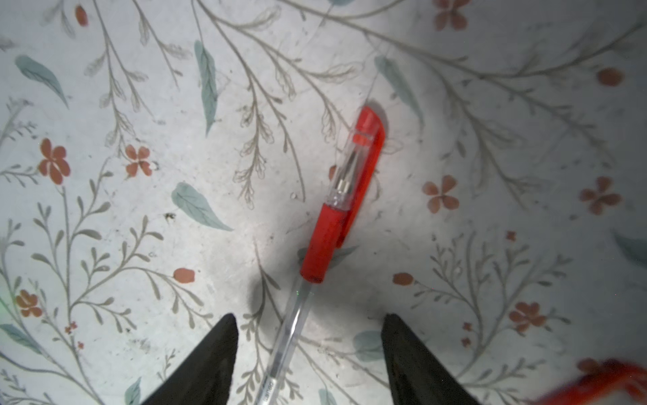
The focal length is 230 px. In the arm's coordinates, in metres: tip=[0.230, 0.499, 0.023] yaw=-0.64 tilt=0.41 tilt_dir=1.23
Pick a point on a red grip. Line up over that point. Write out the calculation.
Red grip: pixel (329, 225)
Where the gripper would land: (316, 318)
Offset right in the picture: about 0.005 m
Offset up in the picture: about 0.041 m
Picture right, in the arm's axes = (cos(yaw), sin(yaw)) = (cos(-0.64), sin(-0.64)) = (0.802, -0.597)
Picture up, in the arm's axes = (-sin(yaw), cos(yaw)) = (0.597, 0.802)
Move = offset right * picture right + offset up * picture up = 0.005 * (0.802, -0.597) + 0.041 * (0.597, 0.802) = (0.028, 0.030) m
Goal = tip + move = (0.230, 0.499) + (0.028, 0.030) = (0.258, 0.529) m
Distance to move = sqrt(0.028^2 + 0.030^2) = 0.041 m
Lined up before moving (within 0.02 m)? 0.041 >= 0.02, so no
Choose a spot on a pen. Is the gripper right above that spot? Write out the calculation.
Pen: pixel (351, 180)
Where the gripper would land: (316, 318)
Offset right in the picture: about 0.013 m
Offset up in the picture: about 0.057 m
Picture right, in the arm's axes = (cos(yaw), sin(yaw)) = (cos(-0.64), sin(-0.64)) = (0.802, -0.597)
Picture up, in the arm's axes = (-sin(yaw), cos(yaw)) = (0.597, 0.802)
Move = offset right * picture right + offset up * picture up = 0.013 * (0.802, -0.597) + 0.057 * (0.597, 0.802) = (0.044, 0.038) m
Goal = tip + move = (0.230, 0.499) + (0.044, 0.038) = (0.274, 0.537) m
Distance to move = sqrt(0.044^2 + 0.038^2) = 0.058 m
Lined up (within 0.02 m)? 0.058 >= 0.02, so no
